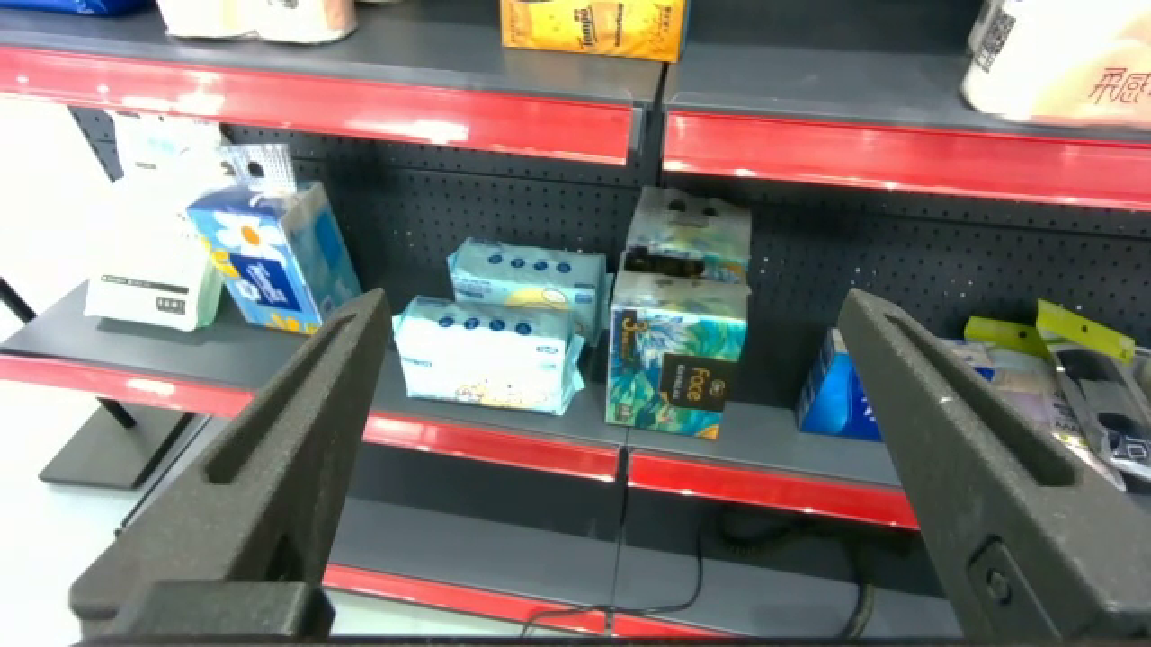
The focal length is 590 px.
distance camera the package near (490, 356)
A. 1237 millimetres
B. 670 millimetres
B.
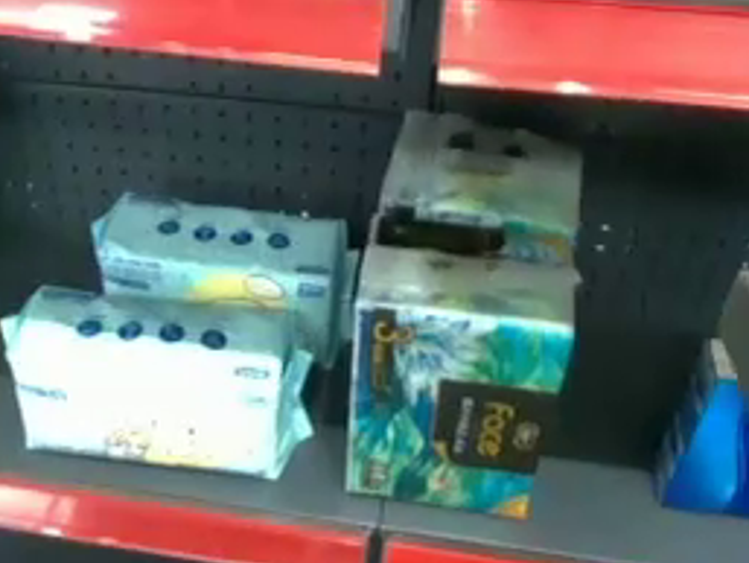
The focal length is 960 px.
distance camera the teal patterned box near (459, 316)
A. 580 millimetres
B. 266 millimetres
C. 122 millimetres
A.
